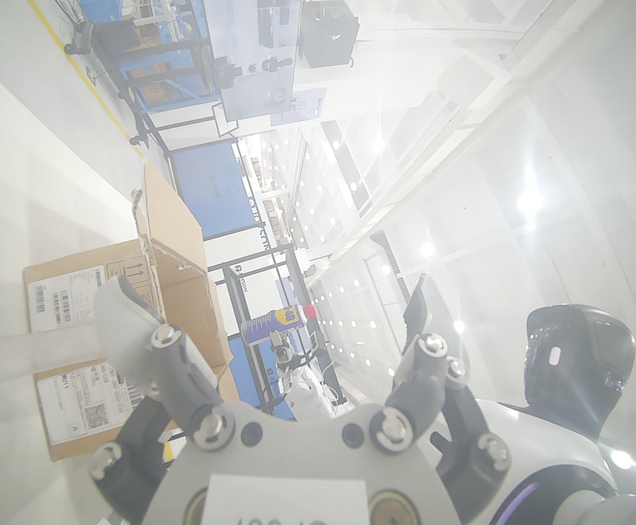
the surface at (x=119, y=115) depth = 231 centimeters
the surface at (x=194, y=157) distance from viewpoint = 367 centimeters
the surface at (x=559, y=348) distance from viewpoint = 42 centimeters
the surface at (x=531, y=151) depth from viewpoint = 410 centimeters
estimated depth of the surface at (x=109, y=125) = 205 centimeters
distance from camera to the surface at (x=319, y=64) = 321 centimeters
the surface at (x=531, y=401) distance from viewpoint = 44 centimeters
